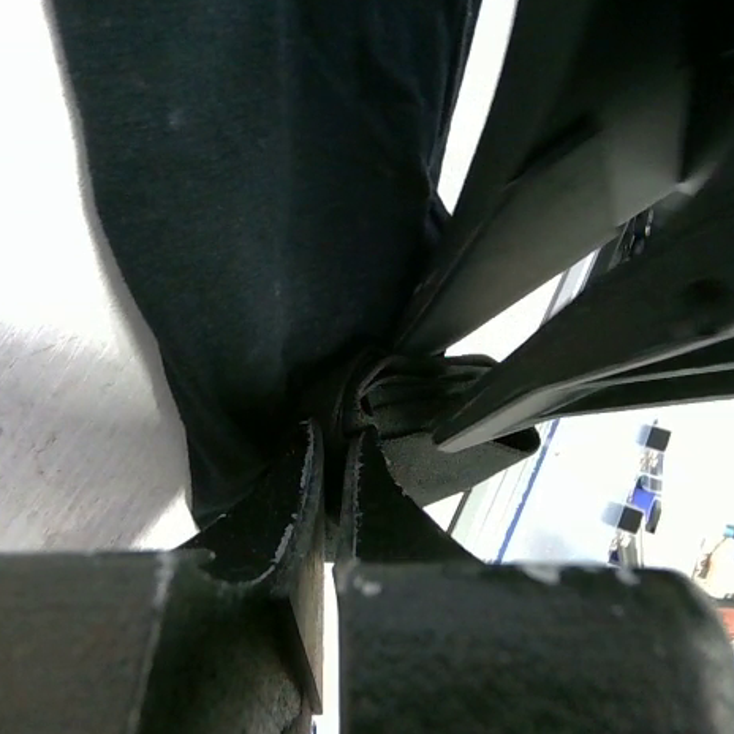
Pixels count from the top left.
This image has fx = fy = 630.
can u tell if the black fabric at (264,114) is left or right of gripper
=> left
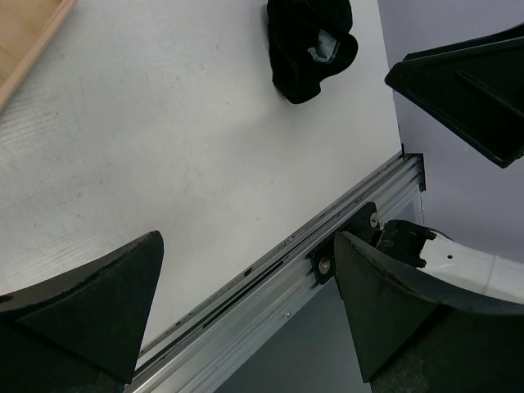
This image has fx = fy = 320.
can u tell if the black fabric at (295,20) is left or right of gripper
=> right
